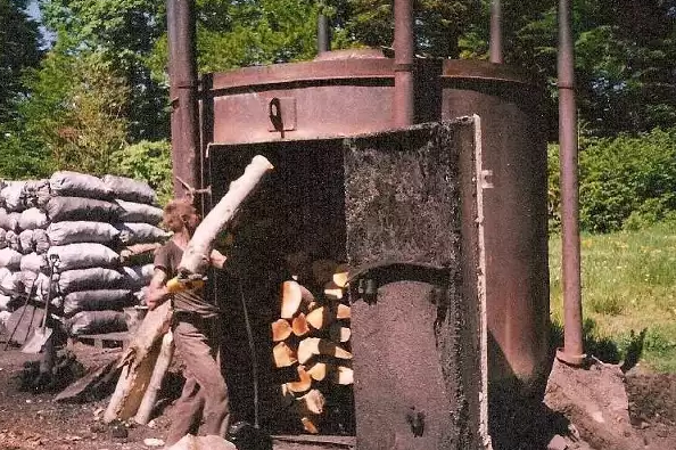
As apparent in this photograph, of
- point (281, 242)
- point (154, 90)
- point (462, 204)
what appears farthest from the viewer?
point (154, 90)

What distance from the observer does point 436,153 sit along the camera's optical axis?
431 cm

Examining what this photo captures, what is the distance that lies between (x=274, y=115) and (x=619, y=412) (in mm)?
3430

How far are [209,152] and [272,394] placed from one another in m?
2.07

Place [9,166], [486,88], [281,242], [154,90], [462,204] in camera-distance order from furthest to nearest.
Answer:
[154,90]
[9,166]
[281,242]
[486,88]
[462,204]

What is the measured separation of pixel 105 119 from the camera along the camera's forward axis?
16937 millimetres

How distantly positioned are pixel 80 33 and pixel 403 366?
24.9 m

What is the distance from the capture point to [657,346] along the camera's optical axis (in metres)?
7.28

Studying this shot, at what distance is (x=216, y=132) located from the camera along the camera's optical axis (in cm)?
549

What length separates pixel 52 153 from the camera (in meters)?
17.3

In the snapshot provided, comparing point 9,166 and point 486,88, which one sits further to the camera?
point 9,166

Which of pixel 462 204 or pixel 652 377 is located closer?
pixel 462 204

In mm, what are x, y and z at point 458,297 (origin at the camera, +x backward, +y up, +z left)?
(-4214, -420, -692)

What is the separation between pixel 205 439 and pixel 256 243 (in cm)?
217

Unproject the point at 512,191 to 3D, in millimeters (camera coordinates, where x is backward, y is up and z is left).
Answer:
(-5337, 241, -1275)

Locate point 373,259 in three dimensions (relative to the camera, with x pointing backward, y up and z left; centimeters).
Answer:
(-468, -22, -23)

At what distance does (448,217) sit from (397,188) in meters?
0.45

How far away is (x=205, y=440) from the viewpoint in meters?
4.27

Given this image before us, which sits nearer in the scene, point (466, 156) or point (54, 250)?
point (466, 156)

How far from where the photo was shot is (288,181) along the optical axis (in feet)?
21.0

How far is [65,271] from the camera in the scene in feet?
28.7

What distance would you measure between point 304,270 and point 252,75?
173 centimetres

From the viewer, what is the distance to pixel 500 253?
5245 mm
